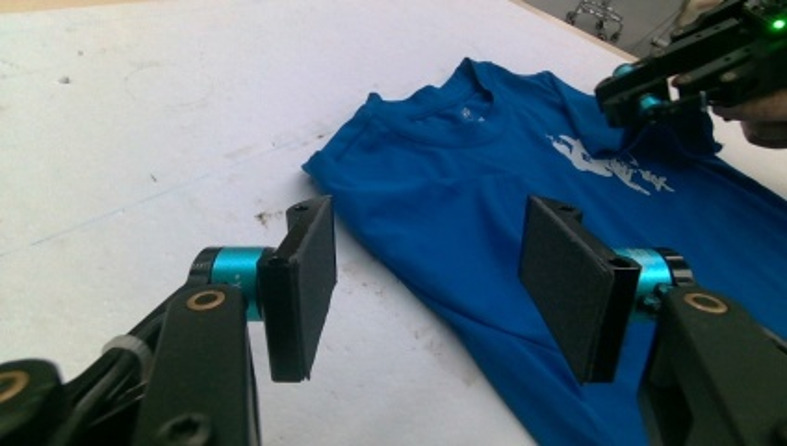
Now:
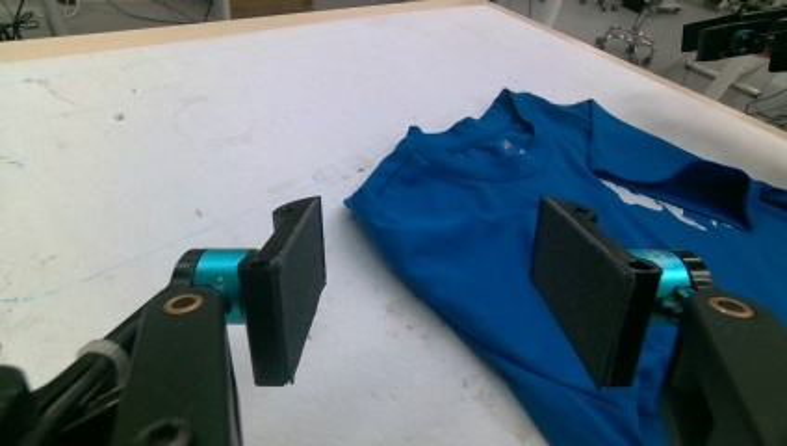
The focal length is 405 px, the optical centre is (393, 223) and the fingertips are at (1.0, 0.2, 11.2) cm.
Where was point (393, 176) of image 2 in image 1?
[352, 142]
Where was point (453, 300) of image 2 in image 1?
[407, 258]
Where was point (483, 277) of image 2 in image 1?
[437, 238]
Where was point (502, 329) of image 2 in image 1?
[452, 285]
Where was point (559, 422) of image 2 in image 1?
[502, 366]
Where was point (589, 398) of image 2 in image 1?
[528, 343]
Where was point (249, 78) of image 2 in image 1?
[205, 43]
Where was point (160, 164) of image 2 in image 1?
[111, 129]
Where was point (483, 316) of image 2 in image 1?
[435, 273]
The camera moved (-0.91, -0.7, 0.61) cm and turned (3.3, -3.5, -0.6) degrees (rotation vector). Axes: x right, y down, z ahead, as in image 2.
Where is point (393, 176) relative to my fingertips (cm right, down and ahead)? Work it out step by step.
Match in image 1: (352, 142)
Lens distortion: small
With the camera's turn undone = (352, 142) rotated by (-3.3, 3.5, 0.6) degrees = (378, 166)
Shift in x = 378 - 393 = -15 px
Pixels from centre = 378 - 393 = -15 px
Depth = (focal length * move right - pixels from centre * move ahead) / shift = (405 * (-0.91) - (-15) * 0.61) / (-15) = (-368.55 - (-9.15)) / (-15) = -359.4 / (-15) = 24.0 cm
Right of the camera = (x - centre x) * depth / focal length = (393 - 393) * 24.0 / 405 = 0.0 cm
Down from the camera = (y - centre y) * depth / focal length = (176 - 223) * 24.0 / 405 = -2.8 cm
From the fingertips = (right, down, depth) - fingertips = (0.0, -2.8, 24.0) - (1.0, 0.2, 11.2) = (-1.0, -3.0, 12.8) cm
Between the fingers? no
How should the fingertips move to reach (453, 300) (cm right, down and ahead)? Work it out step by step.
Match in image 1: (407, 258)
Lens distortion: small
With the camera's turn undone = (407, 258) rotated by (-3.3, 3.5, 0.6) degrees = (432, 282)
Shift in x = 432 - 453 = -21 px
Pixels from centre = 432 - 393 = 39 px
Depth = (focal length * move right - pixels from centre * move ahead) / shift = (405 * (-0.91) - 39 * 0.61) / (-21) = (-368.55 - 23.79) / (-21) = -392.34 / (-21) = 18.7 cm
Right of the camera = (x - centre x) * depth / focal length = (453 - 393) * 18.7 / 405 = 2.8 cm
Down from the camera = (y - centre y) * depth / focal length = (300 - 223) * 18.7 / 405 = 3.6 cm
From the fingertips = (right, down, depth) - fingertips = (2.8, 3.6, 18.7) - (1.0, 0.2, 11.2) = (1.8, 3.4, 7.5) cm
Between the fingers? no
